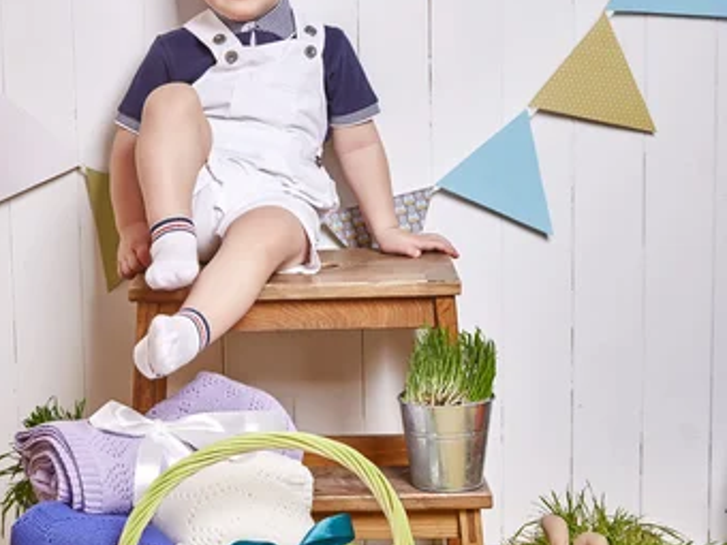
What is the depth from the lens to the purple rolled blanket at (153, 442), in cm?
158.6
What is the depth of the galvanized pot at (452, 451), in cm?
174.6
